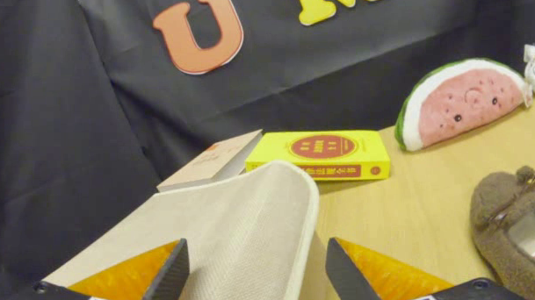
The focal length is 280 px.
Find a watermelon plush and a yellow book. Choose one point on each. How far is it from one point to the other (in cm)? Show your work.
Watermelon plush: at (470, 92), depth ≈ 43.8 cm
Yellow book: at (341, 156), depth ≈ 49.0 cm
Offset in the image plane ≈ 29.2 cm
Depth offset = 49.0 − 43.8 = 5.2 cm
Straight-line distance = √(offset in the image plane² + depth offset²) = √(29.2² + 5.2²) = 29.7 cm
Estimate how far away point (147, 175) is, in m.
1.018
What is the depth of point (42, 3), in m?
0.772
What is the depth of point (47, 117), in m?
0.754
